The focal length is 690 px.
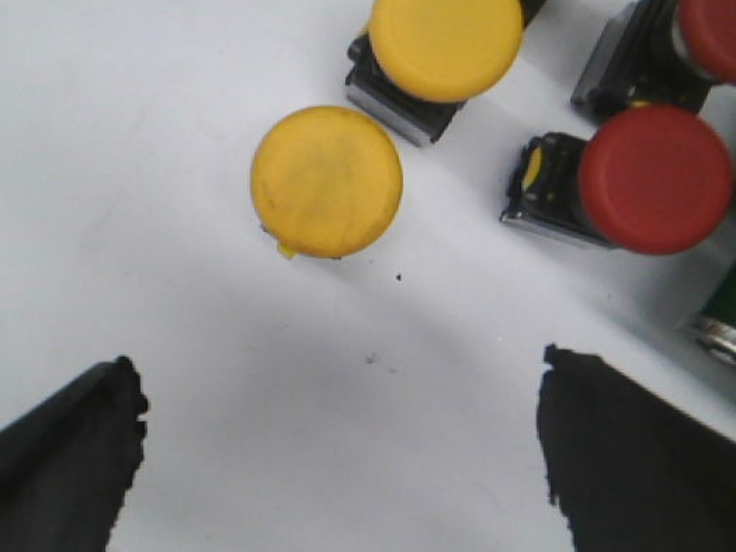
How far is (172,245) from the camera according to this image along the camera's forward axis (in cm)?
23.8

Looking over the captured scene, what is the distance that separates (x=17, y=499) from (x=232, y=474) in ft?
0.567

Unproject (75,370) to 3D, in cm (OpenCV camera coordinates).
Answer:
(-10.1, 3.2, 23.6)

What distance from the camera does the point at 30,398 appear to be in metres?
0.235

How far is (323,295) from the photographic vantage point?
0.243 meters

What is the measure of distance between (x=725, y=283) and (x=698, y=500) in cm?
13.4

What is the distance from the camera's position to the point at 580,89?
0.242 metres

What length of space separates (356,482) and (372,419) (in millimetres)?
23

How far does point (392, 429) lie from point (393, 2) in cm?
14.5

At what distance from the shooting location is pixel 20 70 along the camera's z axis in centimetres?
23.2

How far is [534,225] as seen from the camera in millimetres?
228

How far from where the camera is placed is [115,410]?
10.6cm

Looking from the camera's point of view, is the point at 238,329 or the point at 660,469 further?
the point at 238,329

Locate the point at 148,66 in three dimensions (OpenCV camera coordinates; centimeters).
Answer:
(-7.7, -7.3, 23.6)

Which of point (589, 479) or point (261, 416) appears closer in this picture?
point (589, 479)

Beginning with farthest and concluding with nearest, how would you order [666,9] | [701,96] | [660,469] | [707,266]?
[707,266]
[701,96]
[666,9]
[660,469]

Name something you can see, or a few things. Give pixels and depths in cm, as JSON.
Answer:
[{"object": "desk", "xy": [100, 149], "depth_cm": 23.5}]

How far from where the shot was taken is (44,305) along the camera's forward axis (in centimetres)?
23.5
